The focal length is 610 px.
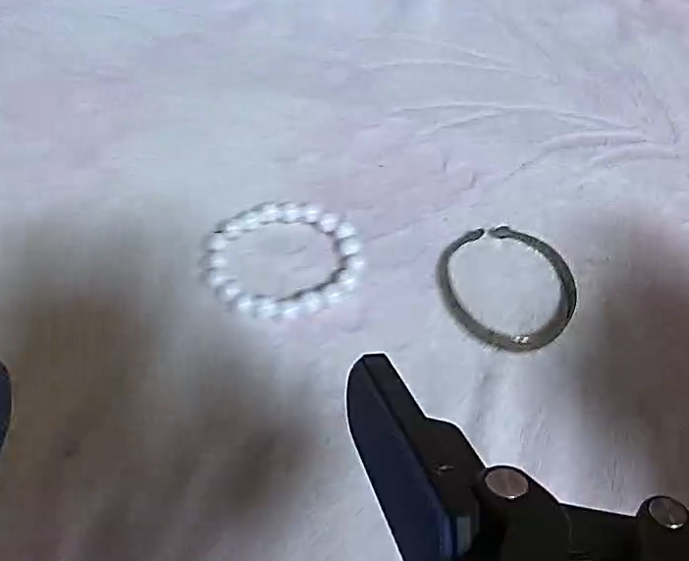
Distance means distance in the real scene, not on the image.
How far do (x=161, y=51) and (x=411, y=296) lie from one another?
217 millimetres

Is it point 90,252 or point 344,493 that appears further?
point 90,252

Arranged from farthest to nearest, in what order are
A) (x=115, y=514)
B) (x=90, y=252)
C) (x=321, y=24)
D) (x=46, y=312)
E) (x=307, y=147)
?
(x=321, y=24) → (x=307, y=147) → (x=90, y=252) → (x=46, y=312) → (x=115, y=514)

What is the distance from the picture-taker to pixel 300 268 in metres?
0.25

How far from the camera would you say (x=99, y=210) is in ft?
0.84

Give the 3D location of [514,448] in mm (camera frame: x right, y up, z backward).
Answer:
(67, -63, -216)

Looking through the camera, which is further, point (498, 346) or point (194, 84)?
point (194, 84)

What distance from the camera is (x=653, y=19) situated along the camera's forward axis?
1.539ft

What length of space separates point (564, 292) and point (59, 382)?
0.21 metres

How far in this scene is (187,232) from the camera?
0.26m

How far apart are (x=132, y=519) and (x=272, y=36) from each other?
292 mm

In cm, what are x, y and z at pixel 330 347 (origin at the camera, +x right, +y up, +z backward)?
(-0.5, -2.6, -23.3)

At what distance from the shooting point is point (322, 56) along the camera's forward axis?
0.34m

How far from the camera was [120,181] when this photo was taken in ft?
0.88

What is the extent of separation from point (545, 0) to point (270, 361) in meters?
0.39

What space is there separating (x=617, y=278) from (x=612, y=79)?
0.18 metres

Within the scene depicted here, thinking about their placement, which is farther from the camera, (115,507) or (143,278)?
(143,278)

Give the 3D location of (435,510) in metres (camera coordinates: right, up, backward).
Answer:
(0.015, -0.033, -0.083)

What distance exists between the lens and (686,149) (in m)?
0.34

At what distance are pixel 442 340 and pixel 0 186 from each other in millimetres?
218

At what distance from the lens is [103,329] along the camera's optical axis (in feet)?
0.73

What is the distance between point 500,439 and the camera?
0.714ft

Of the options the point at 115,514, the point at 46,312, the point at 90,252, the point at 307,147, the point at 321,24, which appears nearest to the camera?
the point at 115,514
